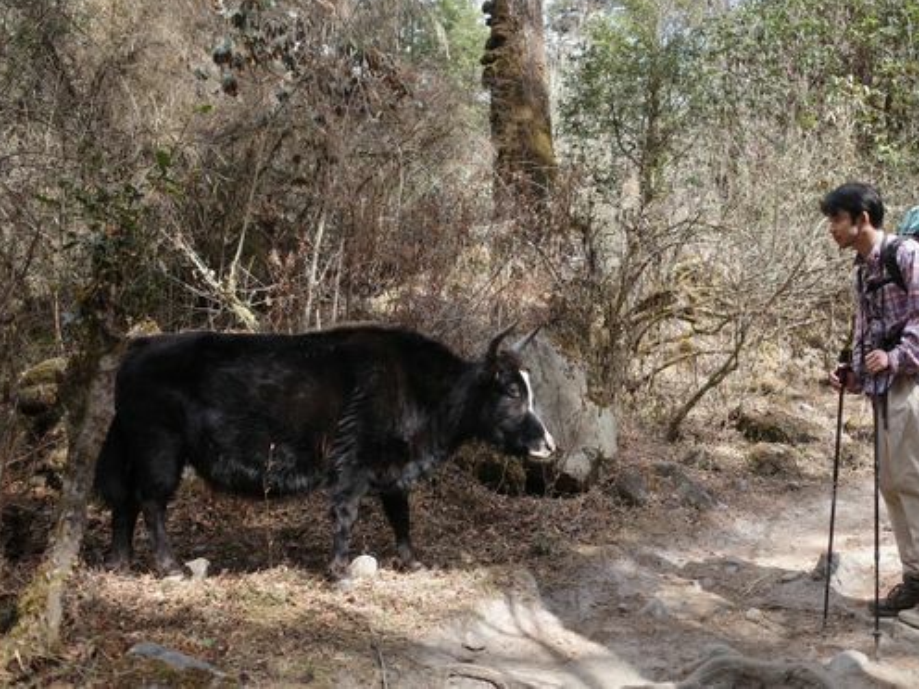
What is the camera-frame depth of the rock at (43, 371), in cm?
677.0
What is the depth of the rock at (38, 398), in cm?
659.4
